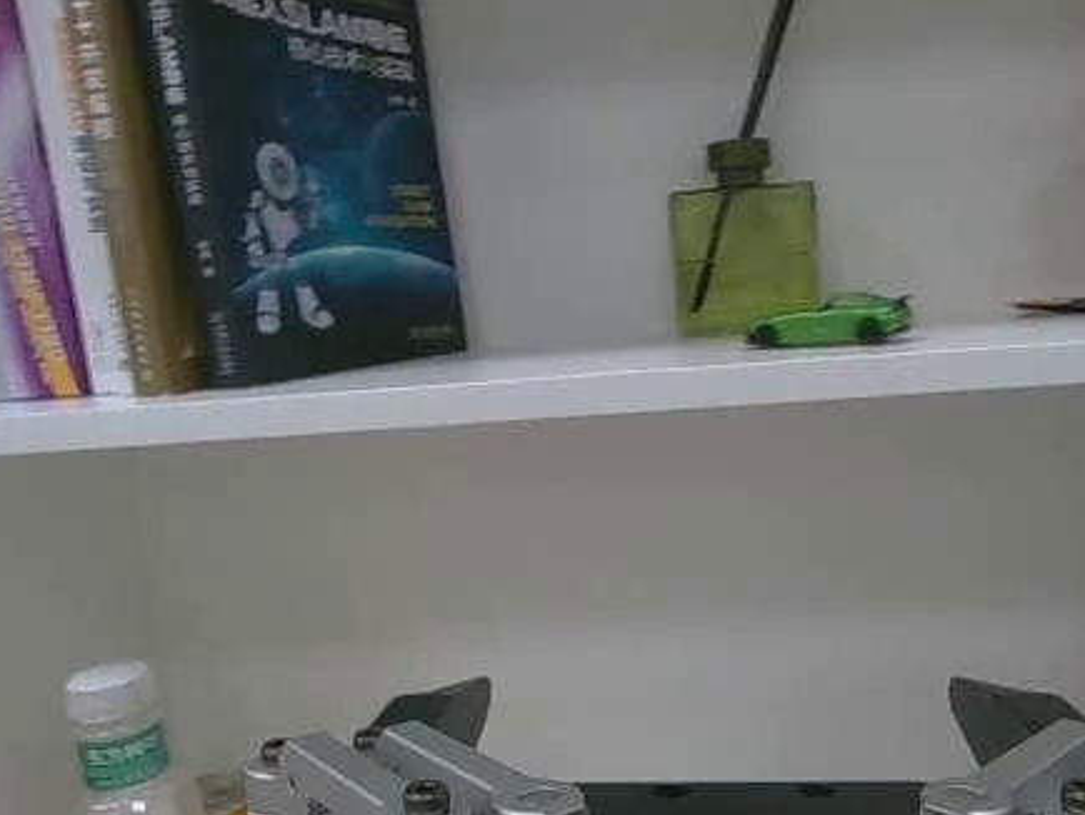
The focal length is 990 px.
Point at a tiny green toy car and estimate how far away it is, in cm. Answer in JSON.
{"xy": [831, 318], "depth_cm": 46.6}
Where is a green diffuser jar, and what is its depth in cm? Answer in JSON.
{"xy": [743, 253], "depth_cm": 60.6}
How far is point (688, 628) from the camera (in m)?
0.696
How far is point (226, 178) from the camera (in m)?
0.473
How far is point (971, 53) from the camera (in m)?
0.612
